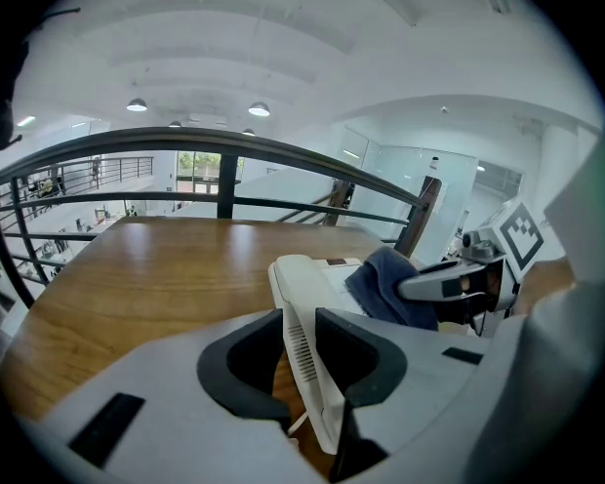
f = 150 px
Depth order question: does point (413,230) come after point (359,237) going away from the camera?
(A) No (B) Yes

(B) Yes

I'd like to know which is nearer the camera: point (316,179) or point (199,123).
(A) point (199,123) (B) point (316,179)

(B) point (316,179)

Next, the distance between point (358,143) and point (199,123).
(A) 6.34 meters (B) 13.21 meters (C) 3.04 meters

(A) 6.34 meters

